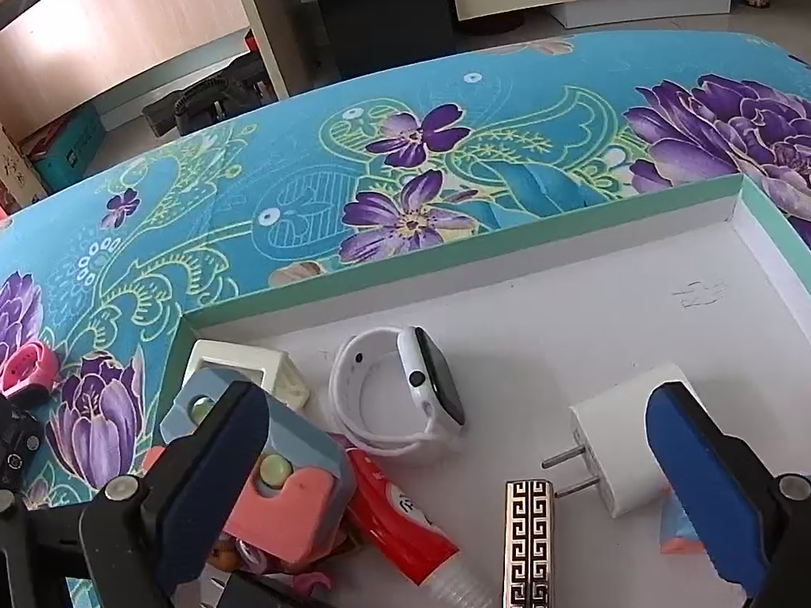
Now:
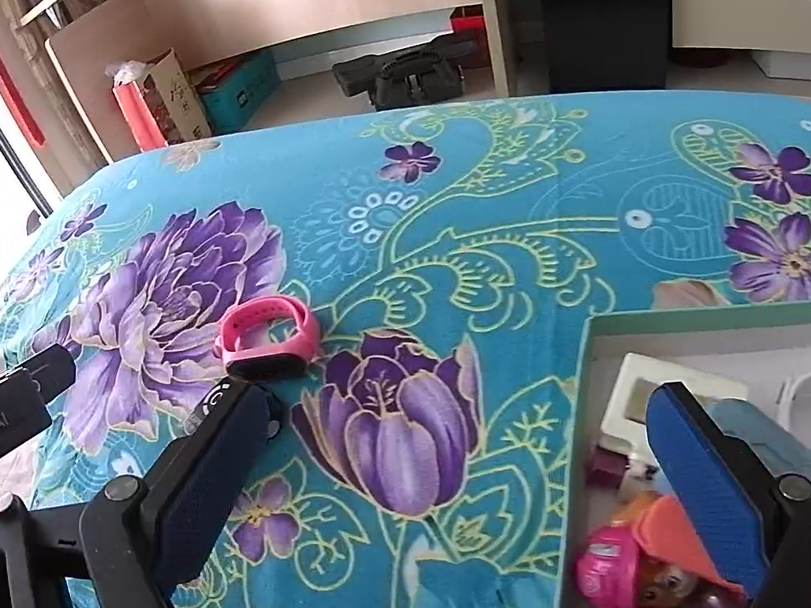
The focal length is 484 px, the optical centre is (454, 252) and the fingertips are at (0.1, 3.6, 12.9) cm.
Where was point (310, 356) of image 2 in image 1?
[51, 384]
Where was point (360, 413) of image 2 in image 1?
[79, 420]
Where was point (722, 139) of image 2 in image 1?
[369, 118]
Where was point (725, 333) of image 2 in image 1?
[303, 307]
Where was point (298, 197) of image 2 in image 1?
[52, 257]
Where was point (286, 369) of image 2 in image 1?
[39, 397]
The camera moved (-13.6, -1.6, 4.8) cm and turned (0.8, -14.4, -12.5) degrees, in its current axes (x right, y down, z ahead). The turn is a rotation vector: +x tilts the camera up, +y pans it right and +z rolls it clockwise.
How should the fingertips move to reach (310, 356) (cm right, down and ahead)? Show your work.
Same point in image 1: (51, 384)
Lens distortion: too large to triangulate
Depth by eye ≈ 22.7 cm
Right of the camera ≈ -7.1 cm
Down from the camera ≈ 5.2 cm
From the fingertips = (right, down, depth) − fingertips = (-7.1, 5.2, 22.7) − (0.1, 3.6, 12.9) = (-7.2, 1.6, 9.8) cm
Is that point where the fingertips would close? no
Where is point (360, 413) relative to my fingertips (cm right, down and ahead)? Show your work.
Same point in image 1: (79, 420)
Lens distortion: too large to triangulate
Depth by eye ≈ 21.1 cm
Right of the camera ≈ -4.3 cm
Down from the camera ≈ 7.4 cm
From the fingertips = (right, down, depth) − fingertips = (-4.3, 7.4, 21.1) − (0.1, 3.6, 12.9) = (-4.4, 3.8, 8.2) cm
Is that point where the fingertips would close? no
